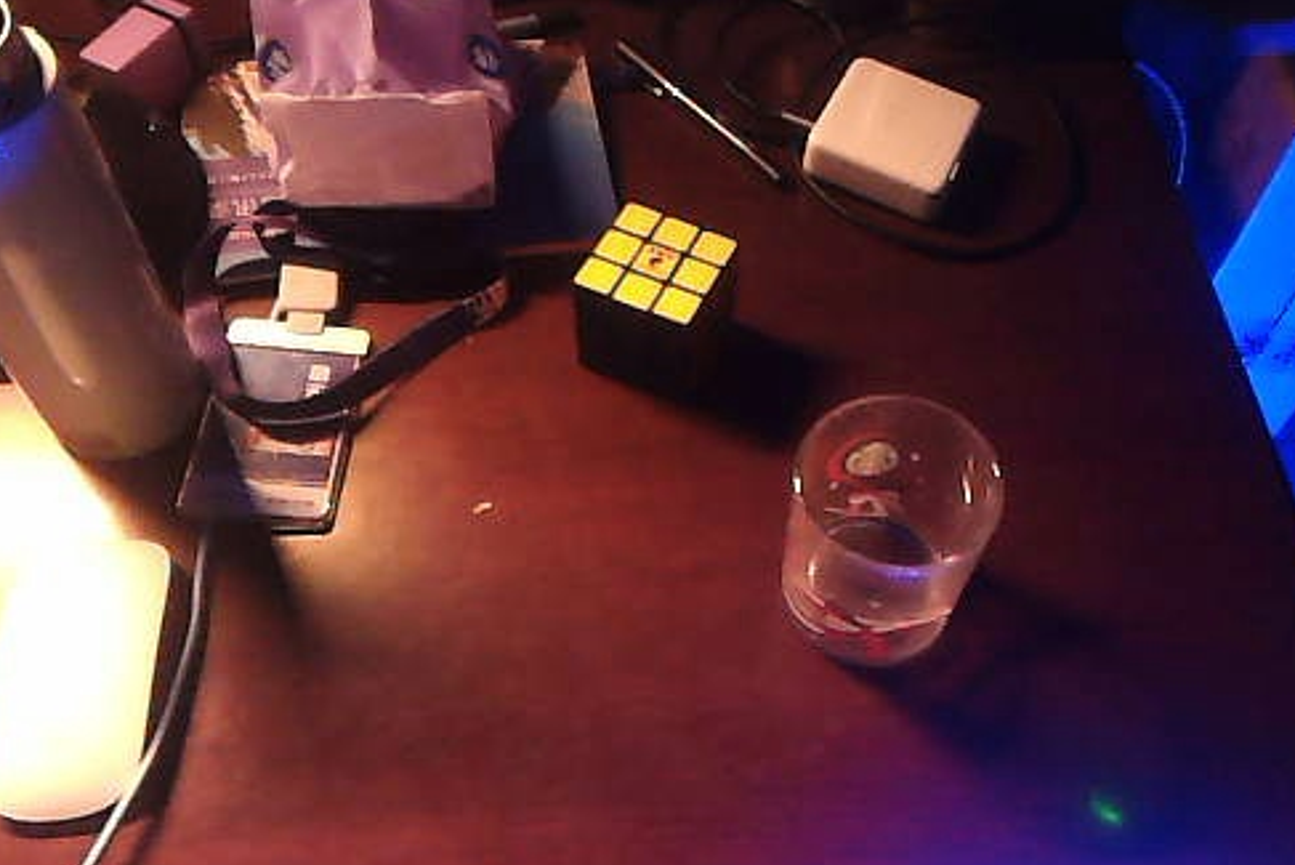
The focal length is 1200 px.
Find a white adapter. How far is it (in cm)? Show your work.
Location: (892, 134)
Edge pixels: (822, 109), (958, 164)
Apparent size = √((958 − 822)² + (164 − 109)²) = 147 px
True size ≈ 7.9 cm
Distance = focal length × true size / apparent size = 1200 × 7.9 / 147 = 64.5 cm
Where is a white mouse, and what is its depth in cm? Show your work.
Location: (70, 672)
Edge pixels: (46, 820), (89, 544)
Apparent size = √((89 − 46)² + (820 − 544)²) = 279 px
True size ≈ 10.9 cm
Distance = focal length × true size / apparent size = 1200 × 10.9 / 279 = 46.9 cm
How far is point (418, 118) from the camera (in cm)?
54.9
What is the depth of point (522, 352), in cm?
57.8
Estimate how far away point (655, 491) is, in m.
0.54
